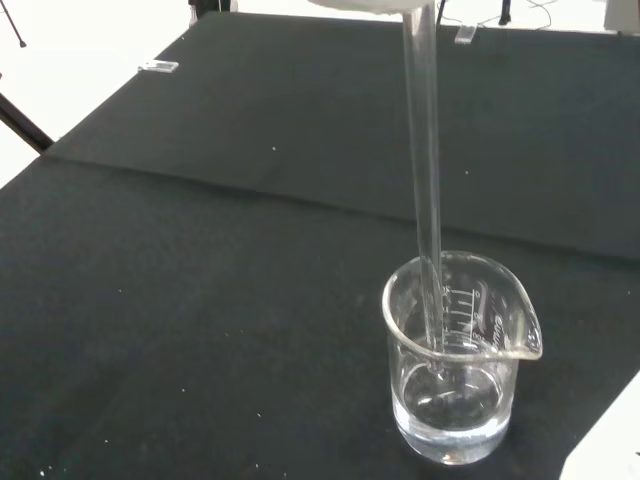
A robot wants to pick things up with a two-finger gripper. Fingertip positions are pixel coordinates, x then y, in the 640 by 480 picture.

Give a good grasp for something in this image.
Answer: [[367, 330], [553, 348]]

